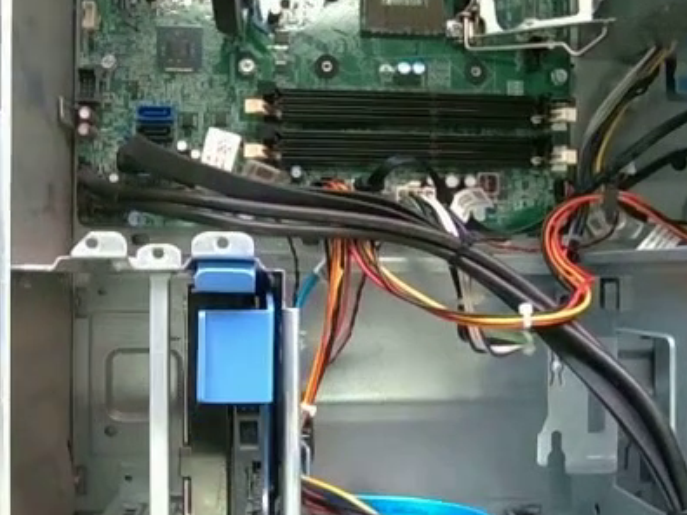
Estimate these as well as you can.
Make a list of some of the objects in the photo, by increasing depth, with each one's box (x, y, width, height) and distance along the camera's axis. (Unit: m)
- blue plastic latch: [193, 259, 64, 35]; 0.189 m
- blue plastic latch: [197, 296, 78, 109]; 0.194 m
- orange wire bundle: [301, 183, 54, 233]; 0.286 m

